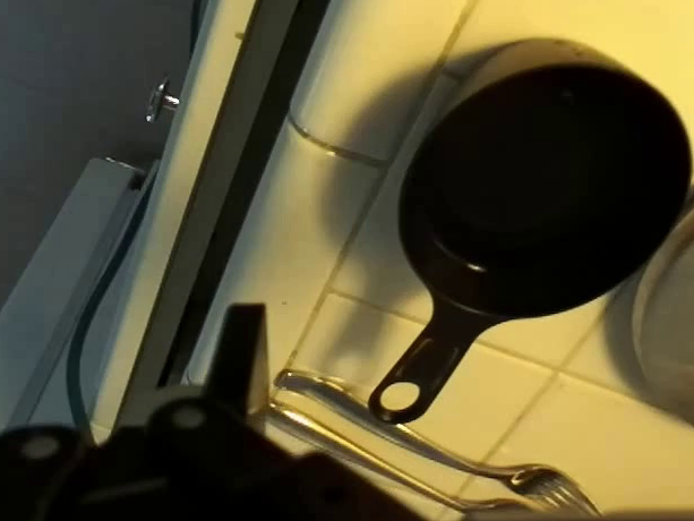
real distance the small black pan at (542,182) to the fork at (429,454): 0.18 m.
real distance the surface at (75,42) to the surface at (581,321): 1.15 m.
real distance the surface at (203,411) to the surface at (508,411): 0.30 m.
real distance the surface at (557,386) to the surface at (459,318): 0.11 m.
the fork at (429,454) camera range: 0.41 m.
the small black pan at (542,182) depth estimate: 0.28 m.
